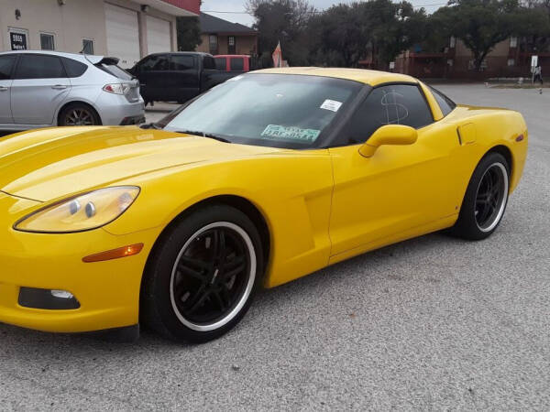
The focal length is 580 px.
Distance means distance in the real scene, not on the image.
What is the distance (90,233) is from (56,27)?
59.3 ft

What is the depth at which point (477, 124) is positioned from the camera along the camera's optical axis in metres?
4.37

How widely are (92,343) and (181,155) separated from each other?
0.99 meters

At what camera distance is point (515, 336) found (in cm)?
298

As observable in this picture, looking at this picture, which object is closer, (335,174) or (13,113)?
(335,174)

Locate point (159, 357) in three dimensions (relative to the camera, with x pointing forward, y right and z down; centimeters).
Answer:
(259, -52, 68)

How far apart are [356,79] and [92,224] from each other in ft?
7.09

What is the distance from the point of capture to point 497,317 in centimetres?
320

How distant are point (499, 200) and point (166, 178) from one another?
10.4ft

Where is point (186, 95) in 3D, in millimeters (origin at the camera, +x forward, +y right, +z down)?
(16126, -2460, -3070)

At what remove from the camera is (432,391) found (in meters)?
2.44

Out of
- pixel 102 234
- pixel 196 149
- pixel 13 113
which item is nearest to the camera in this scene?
pixel 102 234

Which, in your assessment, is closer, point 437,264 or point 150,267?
point 150,267

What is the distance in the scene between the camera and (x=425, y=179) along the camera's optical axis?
3.85 m

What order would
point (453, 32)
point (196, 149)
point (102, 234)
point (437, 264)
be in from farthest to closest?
point (453, 32) > point (437, 264) > point (196, 149) > point (102, 234)

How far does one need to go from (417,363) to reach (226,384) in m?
0.88

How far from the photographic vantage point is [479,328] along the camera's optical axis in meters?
3.05

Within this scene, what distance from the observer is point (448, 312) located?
3.23 meters

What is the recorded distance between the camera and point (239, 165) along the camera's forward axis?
281cm

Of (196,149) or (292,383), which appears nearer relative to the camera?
(292,383)

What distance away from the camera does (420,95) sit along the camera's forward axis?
167 inches

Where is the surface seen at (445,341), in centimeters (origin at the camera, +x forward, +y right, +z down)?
(290, 83, 66)

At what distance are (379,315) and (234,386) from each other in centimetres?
107
